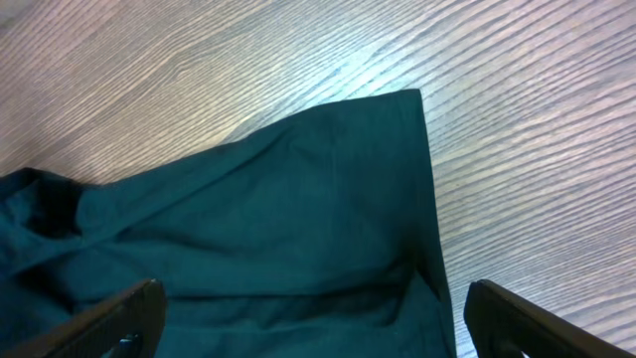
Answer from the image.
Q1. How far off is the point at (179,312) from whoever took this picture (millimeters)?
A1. roughly 351 millimeters

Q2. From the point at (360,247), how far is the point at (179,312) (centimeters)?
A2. roughly 21.3 centimeters

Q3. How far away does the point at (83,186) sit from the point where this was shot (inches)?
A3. roughly 14.9 inches

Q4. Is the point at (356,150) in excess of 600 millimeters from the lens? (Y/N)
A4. N

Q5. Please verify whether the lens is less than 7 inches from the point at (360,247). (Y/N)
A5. N

